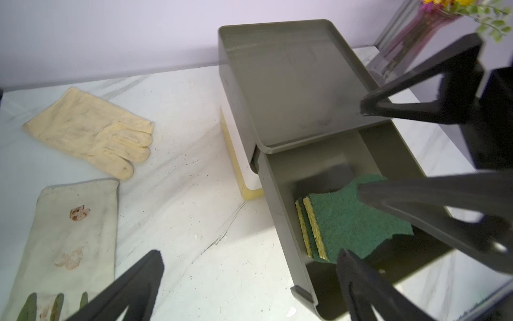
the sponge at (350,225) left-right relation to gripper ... right
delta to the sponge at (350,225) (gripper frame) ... 4.1 inches right, 2.3 inches down, 3.1 inches forward
